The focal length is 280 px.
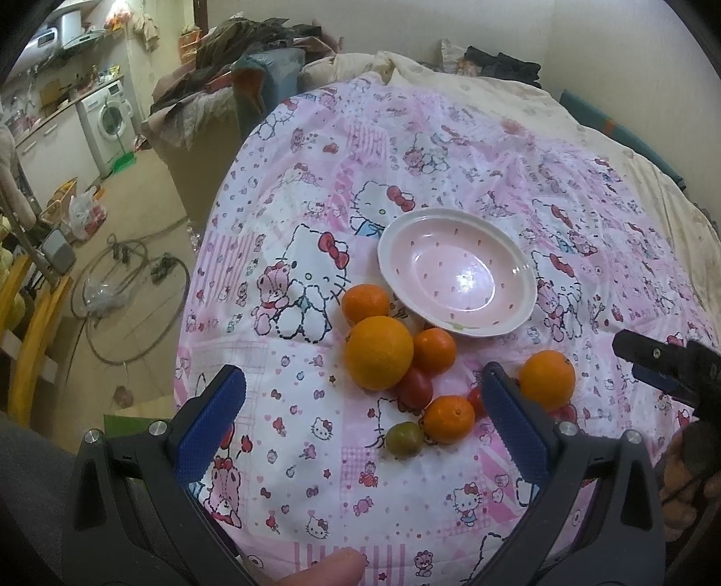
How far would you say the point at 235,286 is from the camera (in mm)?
290

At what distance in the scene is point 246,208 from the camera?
36.3 centimetres

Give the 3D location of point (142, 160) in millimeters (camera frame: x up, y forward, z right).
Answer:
(1035, 1532, -1767)

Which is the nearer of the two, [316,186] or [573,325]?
[573,325]

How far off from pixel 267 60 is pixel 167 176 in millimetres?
1473

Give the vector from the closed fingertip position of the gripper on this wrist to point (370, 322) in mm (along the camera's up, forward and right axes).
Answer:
(8, 94, 7)

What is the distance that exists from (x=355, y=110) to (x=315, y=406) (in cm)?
60.0

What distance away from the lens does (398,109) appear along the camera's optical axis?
569 millimetres

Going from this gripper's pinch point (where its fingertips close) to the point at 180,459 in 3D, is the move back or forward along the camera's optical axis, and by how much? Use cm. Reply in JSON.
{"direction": "back", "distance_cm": 7.7}

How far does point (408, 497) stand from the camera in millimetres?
169

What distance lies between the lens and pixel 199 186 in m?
0.724

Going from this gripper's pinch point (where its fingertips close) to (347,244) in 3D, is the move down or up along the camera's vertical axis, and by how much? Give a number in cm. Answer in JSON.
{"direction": "up", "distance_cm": 8.7}

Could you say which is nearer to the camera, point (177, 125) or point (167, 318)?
point (177, 125)

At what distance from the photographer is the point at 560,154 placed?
58.6 centimetres

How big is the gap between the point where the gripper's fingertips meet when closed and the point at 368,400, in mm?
111

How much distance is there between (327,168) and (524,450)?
0.437 m

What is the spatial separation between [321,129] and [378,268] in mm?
328

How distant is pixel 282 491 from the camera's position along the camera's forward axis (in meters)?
0.159

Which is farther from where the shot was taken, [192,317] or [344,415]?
[192,317]

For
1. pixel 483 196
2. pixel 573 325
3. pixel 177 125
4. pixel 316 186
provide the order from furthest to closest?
pixel 177 125 → pixel 483 196 → pixel 316 186 → pixel 573 325

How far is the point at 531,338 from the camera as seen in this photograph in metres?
0.269

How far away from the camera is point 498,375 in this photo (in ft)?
0.313

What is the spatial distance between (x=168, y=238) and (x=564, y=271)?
1357mm

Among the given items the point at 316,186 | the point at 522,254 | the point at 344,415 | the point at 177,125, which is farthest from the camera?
the point at 177,125

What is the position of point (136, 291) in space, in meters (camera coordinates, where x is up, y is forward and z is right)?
(-0.009, 0.840, -0.898)

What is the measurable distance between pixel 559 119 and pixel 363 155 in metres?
1.071

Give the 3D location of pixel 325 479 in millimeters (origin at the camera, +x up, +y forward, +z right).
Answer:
(-143, 172, -28)
